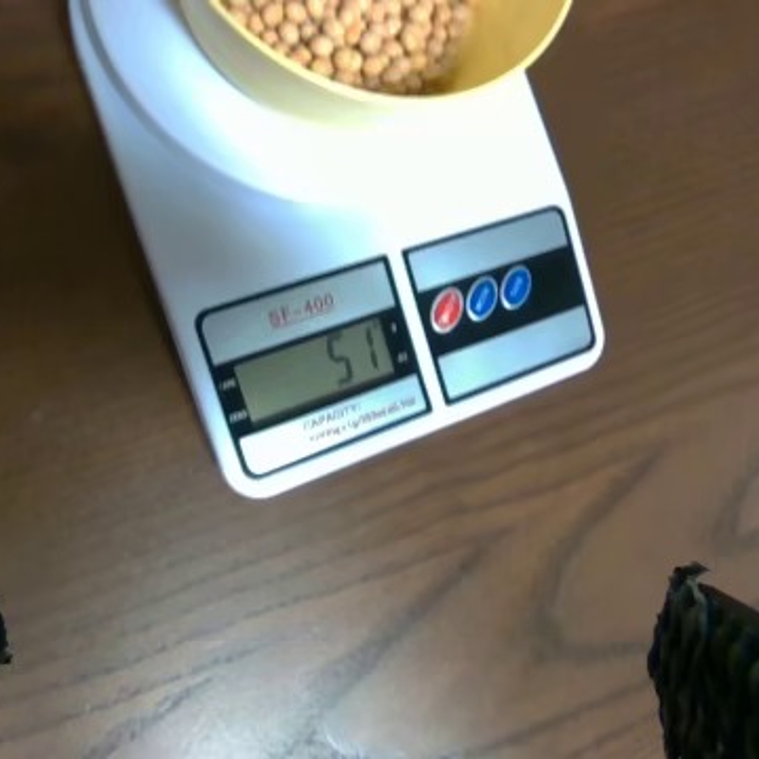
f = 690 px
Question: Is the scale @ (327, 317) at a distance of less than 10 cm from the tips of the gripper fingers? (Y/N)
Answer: N

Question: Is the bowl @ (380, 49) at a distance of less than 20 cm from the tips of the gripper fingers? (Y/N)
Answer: Y

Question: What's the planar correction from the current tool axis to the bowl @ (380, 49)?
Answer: right 1.5 cm / up 7.1 cm

